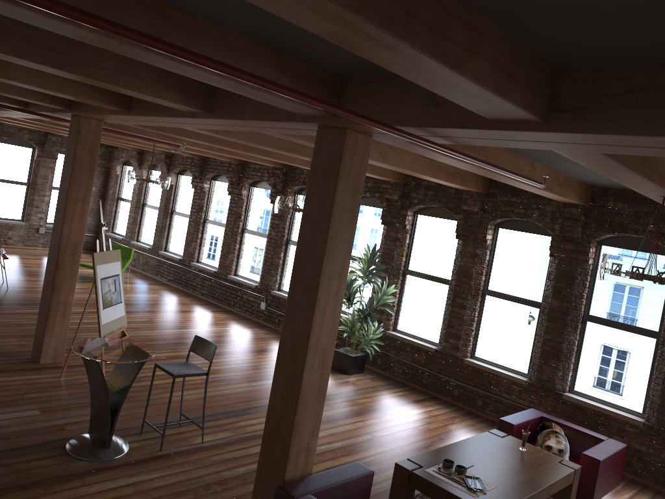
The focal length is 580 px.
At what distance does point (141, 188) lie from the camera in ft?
50.9

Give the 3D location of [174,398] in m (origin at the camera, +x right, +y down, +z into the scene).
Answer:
(-1.85, 2.06, 6.73)

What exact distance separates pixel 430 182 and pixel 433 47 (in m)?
7.11

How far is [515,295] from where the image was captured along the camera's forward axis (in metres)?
8.22

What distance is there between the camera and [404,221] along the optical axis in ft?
30.8

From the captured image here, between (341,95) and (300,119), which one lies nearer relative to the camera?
(341,95)

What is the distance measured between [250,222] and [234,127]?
738 cm

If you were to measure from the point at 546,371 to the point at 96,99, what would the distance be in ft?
20.9

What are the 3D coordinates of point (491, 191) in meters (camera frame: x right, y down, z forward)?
(2.32, -0.45, 8.38)

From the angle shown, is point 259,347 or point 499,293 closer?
point 499,293

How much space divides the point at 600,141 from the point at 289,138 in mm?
3387

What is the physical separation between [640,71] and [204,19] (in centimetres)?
216

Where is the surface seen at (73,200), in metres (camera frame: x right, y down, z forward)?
(-3.18, -0.28, 7.06)

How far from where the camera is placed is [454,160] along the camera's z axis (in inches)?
199

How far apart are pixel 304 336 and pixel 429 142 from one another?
62.4 inches

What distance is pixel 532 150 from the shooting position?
214 inches

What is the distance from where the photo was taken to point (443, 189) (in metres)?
8.94

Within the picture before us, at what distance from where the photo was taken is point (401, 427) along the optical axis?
713 centimetres

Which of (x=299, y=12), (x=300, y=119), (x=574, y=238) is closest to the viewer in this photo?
(x=299, y=12)

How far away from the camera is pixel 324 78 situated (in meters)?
3.74

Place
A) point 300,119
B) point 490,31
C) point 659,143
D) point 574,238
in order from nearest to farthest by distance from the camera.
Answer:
point 490,31 → point 659,143 → point 300,119 → point 574,238

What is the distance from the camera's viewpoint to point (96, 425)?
17.2ft

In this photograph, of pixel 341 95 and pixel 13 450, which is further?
pixel 13 450
